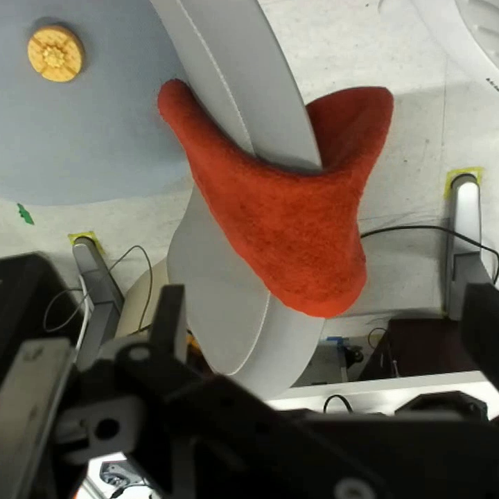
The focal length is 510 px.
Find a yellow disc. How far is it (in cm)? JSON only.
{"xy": [55, 53], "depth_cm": 69.5}
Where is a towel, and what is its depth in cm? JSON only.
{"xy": [285, 222], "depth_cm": 32.3}
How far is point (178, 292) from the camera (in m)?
0.148
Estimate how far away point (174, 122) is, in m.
0.444
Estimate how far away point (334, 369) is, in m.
1.731
